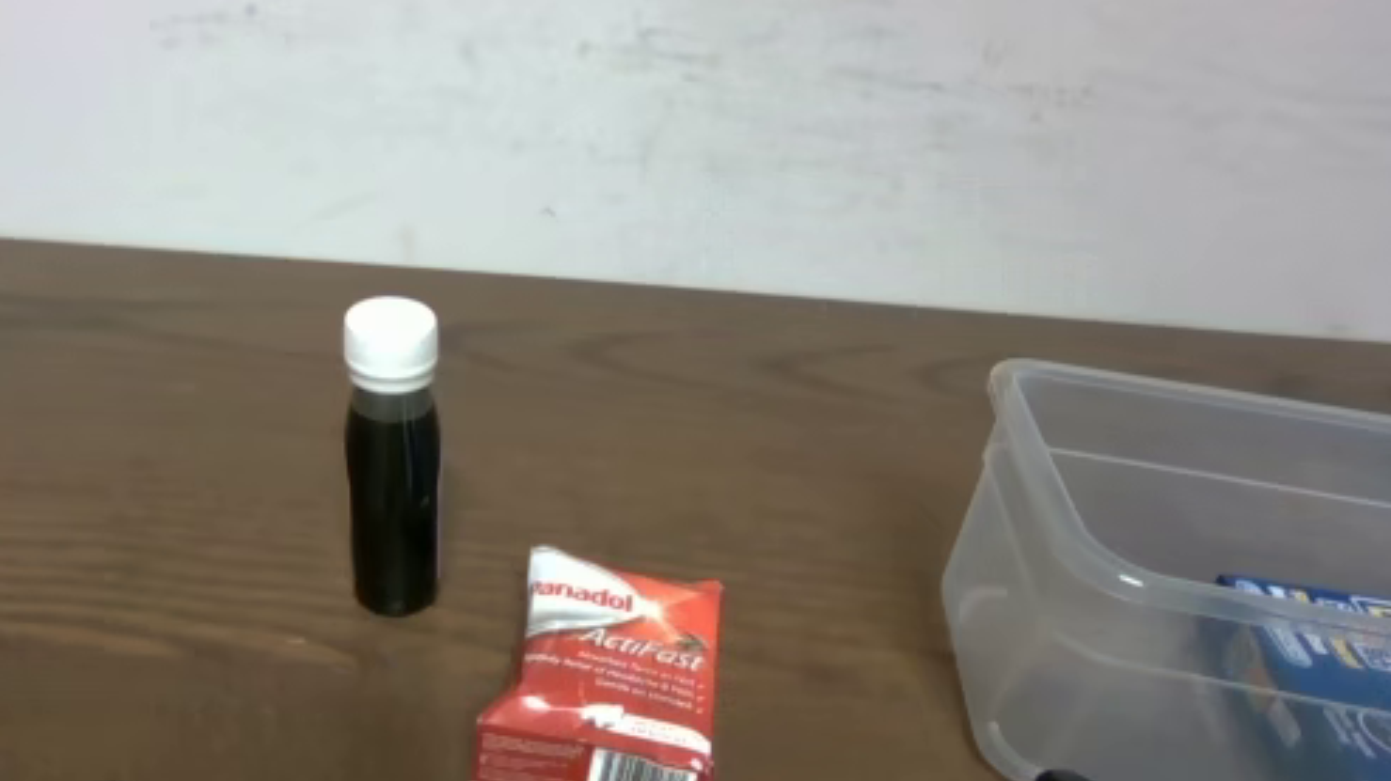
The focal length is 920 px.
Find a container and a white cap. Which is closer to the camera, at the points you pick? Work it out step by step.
Container: pixel (1161, 486), depth ~ 33.9 cm
White cap: pixel (390, 325), depth ~ 28.9 cm
Depths: 28.9 < 33.9
Answer: white cap
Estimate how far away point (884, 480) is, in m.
0.445
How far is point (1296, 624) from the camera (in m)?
0.238
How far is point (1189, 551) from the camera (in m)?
0.355
